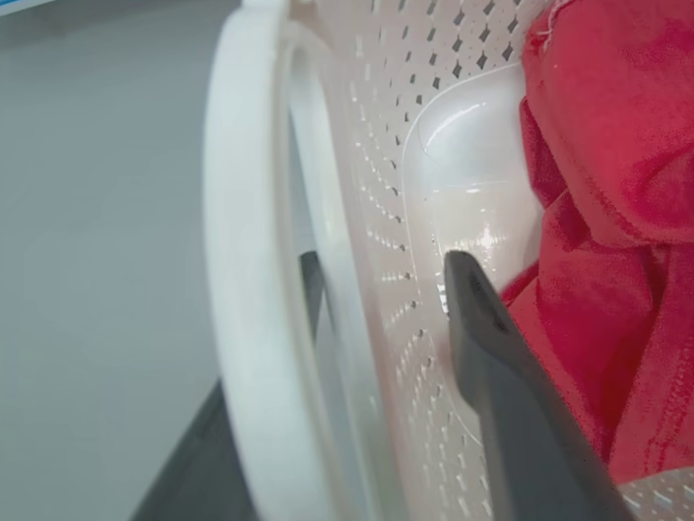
Q: Assess if the spot at pixel 138,345 is at a larger distance from the camera than the spot at pixel 598,275. Reply YES or NO.
A: YES
Q: In this photo, does the spot at pixel 127,451 lie less than 100 mm from the point the shot was taken from? Reply YES or NO.
A: NO
Q: is the wall at pixel 105,164 further away than 600 mm from cam
Reply YES or NO.
A: NO
Q: Range to the spot at pixel 616,288 in millimetres?
A: 162
Q: What's the camera depth reading for the spot at pixel 142,165 in millimetres?
A: 248
